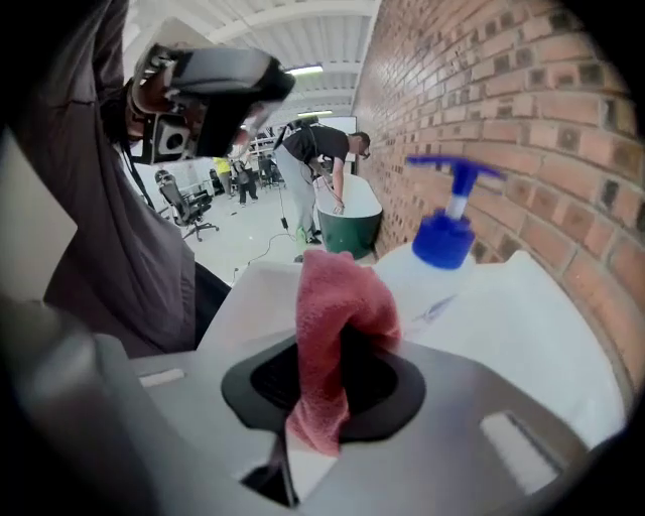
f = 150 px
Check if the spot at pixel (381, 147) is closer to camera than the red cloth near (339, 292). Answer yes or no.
No
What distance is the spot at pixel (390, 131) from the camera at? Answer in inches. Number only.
35.4
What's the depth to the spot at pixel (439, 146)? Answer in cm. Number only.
41.5
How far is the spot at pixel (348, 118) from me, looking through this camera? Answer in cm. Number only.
233.6
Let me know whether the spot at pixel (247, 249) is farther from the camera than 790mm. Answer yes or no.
Yes
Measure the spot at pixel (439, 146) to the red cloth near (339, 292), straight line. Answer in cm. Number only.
67.4
